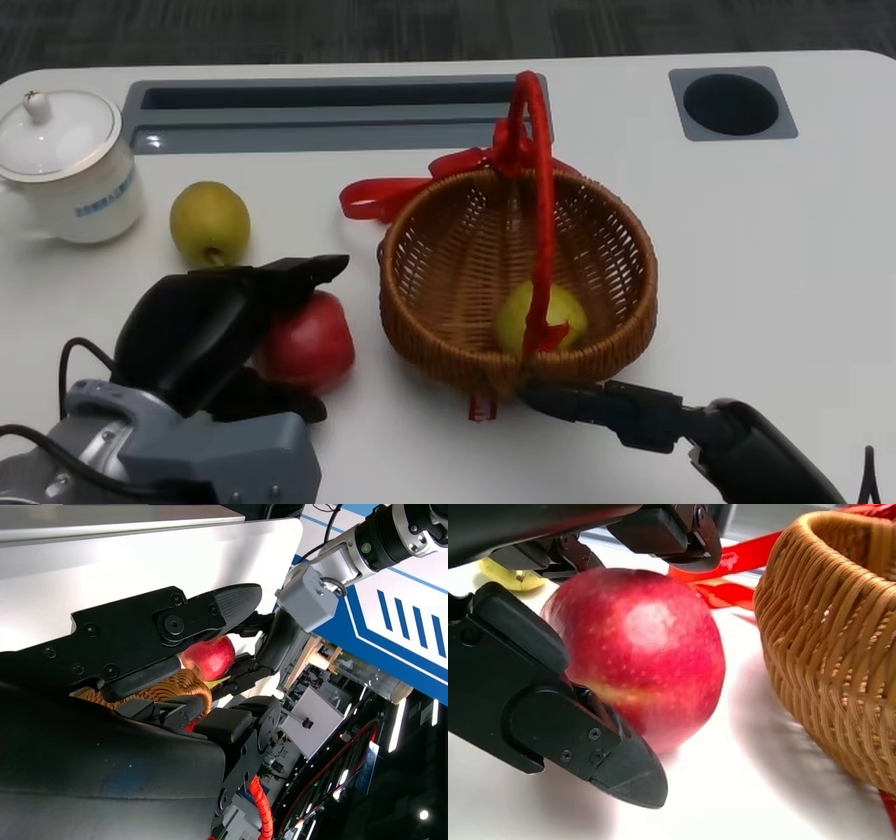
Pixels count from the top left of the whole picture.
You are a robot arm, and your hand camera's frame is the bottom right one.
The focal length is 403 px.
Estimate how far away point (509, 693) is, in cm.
9.0
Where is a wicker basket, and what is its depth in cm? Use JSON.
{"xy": [862, 633], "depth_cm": 13.5}
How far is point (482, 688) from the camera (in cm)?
8.7
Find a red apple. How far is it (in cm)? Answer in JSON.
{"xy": [649, 643], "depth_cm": 12.4}
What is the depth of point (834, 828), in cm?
15.0
